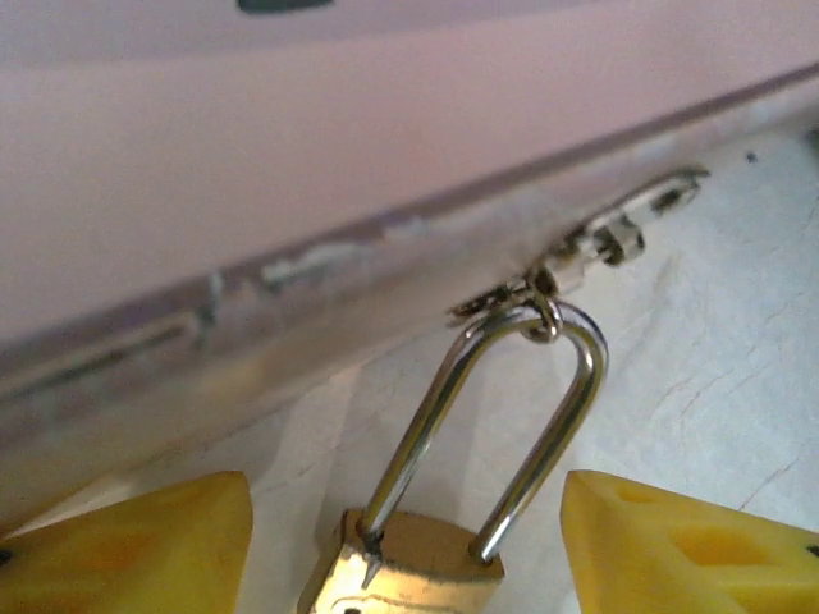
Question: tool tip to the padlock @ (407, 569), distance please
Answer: roughly 0.014 m

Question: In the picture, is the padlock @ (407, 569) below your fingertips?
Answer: yes

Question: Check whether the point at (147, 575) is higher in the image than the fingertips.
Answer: no

